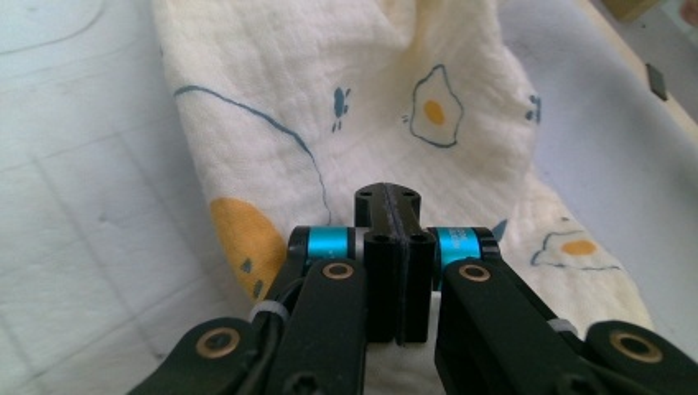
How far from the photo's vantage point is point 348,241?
0.273 ft

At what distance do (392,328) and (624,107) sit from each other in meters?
0.272

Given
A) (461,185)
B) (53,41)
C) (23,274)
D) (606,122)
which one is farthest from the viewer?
(606,122)

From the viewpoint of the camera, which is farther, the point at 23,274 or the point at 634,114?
the point at 634,114

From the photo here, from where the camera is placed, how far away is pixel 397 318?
8.2 cm

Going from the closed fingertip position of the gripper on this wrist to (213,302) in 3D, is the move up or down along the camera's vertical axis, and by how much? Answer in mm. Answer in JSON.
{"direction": "down", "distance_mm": 20}

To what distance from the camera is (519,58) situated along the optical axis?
0.716 ft

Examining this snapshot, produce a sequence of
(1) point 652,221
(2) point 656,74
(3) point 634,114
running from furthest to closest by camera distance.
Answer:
(2) point 656,74 → (3) point 634,114 → (1) point 652,221

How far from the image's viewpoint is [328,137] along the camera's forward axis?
0.395 feet

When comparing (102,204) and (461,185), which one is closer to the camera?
(102,204)

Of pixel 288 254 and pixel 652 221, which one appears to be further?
pixel 652 221

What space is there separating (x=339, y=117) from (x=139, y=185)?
6.6cm

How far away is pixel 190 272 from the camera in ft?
0.310

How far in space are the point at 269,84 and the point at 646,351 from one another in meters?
0.098

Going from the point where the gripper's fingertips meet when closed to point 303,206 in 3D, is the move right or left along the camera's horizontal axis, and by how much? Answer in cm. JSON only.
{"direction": "left", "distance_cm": 2.2}

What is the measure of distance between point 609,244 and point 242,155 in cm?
18.7

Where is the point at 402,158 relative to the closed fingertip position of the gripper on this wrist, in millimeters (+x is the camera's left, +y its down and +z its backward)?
(-12, -23, -32)

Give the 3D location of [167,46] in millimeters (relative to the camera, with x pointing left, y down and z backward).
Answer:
(44, -37, -86)

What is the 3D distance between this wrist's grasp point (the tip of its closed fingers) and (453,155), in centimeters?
5.6

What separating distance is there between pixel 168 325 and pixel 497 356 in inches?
2.99

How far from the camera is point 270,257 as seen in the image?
0.278ft

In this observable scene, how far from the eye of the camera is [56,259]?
0.084m

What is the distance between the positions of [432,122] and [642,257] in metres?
0.141

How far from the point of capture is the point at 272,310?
64 mm

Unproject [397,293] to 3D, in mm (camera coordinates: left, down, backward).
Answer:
(-11, 22, -81)

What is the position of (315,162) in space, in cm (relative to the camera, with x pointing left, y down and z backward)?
(1.1, -1.1, -11.1)

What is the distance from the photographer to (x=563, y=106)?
218mm
